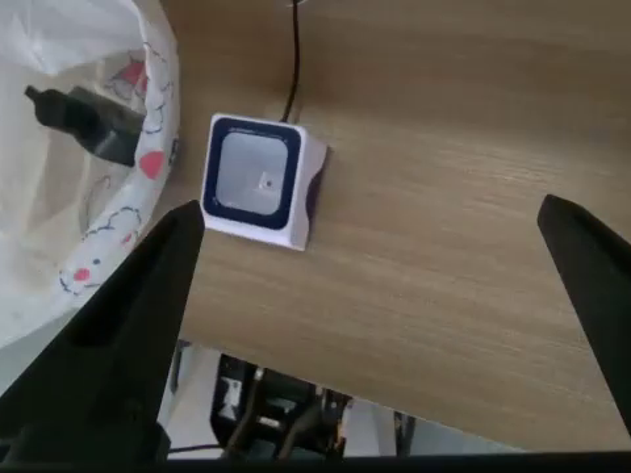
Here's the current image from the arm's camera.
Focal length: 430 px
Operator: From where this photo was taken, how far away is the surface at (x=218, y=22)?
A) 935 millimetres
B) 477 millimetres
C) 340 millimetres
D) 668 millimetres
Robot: B
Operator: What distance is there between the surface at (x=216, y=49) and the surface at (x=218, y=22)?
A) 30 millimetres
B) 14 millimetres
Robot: A
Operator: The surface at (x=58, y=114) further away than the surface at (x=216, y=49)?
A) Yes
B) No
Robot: B
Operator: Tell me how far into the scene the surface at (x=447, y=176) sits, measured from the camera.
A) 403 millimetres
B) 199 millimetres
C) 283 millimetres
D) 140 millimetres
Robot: A
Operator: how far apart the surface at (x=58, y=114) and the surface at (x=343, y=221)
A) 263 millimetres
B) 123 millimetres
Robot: A
